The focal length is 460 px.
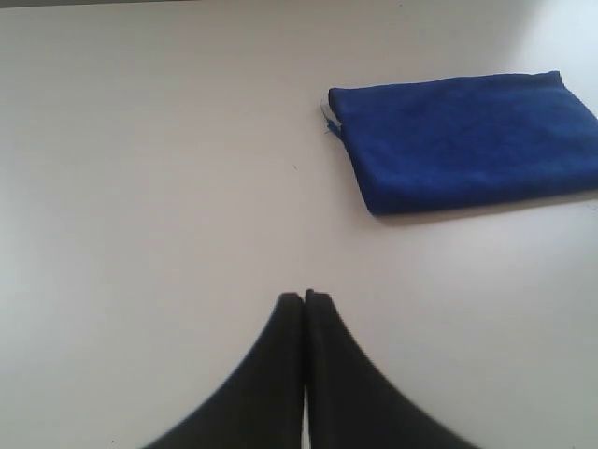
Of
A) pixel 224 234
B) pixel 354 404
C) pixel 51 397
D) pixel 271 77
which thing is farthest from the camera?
pixel 271 77

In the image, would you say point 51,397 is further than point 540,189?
No

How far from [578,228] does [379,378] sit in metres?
0.441

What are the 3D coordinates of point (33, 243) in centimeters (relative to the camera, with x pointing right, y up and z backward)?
(-21.5, -3.2, -37.9)

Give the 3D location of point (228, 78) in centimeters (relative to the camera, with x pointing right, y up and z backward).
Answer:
(-8.2, 15.1, -55.3)

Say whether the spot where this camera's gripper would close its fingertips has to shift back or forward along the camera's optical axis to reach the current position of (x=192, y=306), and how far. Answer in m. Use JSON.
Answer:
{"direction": "forward", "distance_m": 0.234}

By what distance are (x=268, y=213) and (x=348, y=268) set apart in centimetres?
9.0

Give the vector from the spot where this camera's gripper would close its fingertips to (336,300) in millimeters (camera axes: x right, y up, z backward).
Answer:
(30, -45, -248)

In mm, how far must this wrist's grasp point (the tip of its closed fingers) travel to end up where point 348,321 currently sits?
247

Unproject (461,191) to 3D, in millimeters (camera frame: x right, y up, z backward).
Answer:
(154, 12, -434)

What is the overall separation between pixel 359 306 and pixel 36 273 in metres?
0.253

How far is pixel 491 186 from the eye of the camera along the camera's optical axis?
0.440 meters

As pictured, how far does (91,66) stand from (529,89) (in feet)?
1.701

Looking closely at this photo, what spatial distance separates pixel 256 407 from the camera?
0.069m

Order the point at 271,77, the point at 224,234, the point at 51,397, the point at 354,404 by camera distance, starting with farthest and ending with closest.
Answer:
the point at 271,77
the point at 224,234
the point at 51,397
the point at 354,404

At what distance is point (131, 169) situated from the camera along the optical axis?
44.2 cm

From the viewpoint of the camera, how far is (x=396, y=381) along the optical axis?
0.328m

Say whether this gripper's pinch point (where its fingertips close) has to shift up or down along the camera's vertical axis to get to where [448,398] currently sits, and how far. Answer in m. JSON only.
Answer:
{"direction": "down", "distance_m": 0.103}

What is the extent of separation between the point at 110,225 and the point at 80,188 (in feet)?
0.181

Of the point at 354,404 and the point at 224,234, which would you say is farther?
the point at 224,234

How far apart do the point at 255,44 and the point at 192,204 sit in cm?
28.2

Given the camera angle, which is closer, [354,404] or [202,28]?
[354,404]

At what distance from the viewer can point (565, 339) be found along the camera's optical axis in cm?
36.0

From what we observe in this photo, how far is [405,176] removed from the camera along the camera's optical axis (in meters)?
0.439

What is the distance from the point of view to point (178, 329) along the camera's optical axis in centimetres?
34.0

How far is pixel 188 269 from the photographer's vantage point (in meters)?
0.374

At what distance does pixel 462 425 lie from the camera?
31.1cm
